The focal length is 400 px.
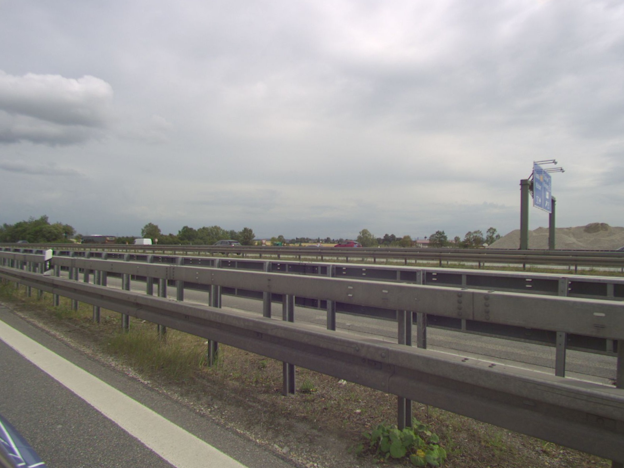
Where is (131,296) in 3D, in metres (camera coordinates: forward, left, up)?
(10.64, 4.80, -1.62)

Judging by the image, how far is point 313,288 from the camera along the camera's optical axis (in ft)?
39.7

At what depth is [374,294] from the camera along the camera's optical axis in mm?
10700

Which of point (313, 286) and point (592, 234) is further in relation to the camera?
point (592, 234)

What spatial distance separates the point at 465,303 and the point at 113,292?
31.5 ft

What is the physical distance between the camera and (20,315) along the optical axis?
828cm

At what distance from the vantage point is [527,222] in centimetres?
3484

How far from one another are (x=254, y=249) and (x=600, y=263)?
21.3 m

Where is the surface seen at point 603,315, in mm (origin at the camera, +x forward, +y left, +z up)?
(7536, -5605, -1531)

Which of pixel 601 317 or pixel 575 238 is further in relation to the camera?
pixel 575 238

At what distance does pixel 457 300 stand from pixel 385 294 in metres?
1.87

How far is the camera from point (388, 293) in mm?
10705

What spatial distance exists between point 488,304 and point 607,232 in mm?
80727

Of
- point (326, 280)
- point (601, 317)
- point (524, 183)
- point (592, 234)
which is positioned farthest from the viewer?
point (592, 234)

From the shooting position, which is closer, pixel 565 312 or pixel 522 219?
pixel 565 312

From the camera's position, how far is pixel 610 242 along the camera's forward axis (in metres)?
65.1

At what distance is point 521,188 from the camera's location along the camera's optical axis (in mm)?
35205

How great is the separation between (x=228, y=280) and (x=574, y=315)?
1087cm

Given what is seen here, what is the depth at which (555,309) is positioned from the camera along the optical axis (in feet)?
26.3

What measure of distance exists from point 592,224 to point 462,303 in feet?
267

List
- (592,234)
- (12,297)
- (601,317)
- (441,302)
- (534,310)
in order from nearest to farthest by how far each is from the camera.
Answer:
(601,317), (534,310), (441,302), (12,297), (592,234)

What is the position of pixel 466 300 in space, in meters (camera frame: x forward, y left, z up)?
(9.45, -3.71, -1.55)

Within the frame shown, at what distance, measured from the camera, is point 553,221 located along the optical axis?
47.1 meters
